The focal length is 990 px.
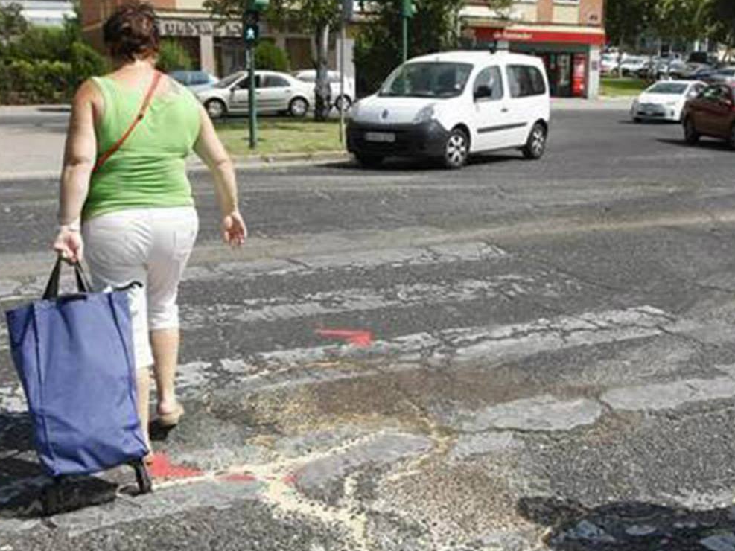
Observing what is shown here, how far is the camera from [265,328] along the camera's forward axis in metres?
5.98

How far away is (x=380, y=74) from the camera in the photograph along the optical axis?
97.9 feet

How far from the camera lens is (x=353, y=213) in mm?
10435

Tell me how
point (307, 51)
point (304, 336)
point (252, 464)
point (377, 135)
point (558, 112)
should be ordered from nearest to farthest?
point (252, 464) → point (304, 336) → point (377, 135) → point (558, 112) → point (307, 51)

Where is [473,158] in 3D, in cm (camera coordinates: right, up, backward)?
(183, 201, -1692)

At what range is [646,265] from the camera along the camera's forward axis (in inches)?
308

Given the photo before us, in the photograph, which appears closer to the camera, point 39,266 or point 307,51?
point 39,266

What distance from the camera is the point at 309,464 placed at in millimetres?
3951

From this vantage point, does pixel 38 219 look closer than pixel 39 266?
No

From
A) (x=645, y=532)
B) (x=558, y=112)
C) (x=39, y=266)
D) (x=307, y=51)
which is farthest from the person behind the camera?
(x=307, y=51)

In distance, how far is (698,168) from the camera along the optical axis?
15.5 meters

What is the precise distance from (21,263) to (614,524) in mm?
5783

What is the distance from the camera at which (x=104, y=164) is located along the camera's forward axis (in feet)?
12.3

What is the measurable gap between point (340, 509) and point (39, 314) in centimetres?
123

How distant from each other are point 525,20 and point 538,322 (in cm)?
4459

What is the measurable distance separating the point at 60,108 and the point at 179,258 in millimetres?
34666

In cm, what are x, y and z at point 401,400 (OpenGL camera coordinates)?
(16, -60, -471)

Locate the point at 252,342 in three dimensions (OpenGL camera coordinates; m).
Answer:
(-0.65, -0.38, -5.71)

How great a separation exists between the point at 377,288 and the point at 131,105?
3.51 meters

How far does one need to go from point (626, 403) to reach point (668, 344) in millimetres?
1139

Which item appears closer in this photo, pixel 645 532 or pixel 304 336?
pixel 645 532

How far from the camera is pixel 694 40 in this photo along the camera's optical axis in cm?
6564

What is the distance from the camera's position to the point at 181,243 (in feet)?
12.8
